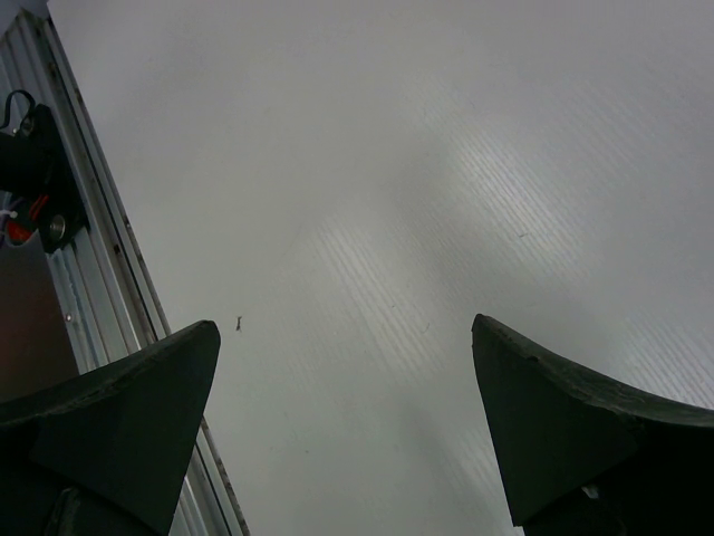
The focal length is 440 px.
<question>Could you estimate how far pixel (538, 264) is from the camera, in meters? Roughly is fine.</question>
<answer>0.26</answer>
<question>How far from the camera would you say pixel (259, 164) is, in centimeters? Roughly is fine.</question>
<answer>38</answer>
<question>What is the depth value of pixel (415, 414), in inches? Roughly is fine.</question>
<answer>11</answer>
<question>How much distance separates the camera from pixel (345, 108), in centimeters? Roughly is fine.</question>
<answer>34</answer>
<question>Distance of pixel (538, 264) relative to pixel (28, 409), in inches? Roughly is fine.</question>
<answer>10</answer>
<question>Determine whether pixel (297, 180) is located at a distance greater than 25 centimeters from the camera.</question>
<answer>Yes.</answer>
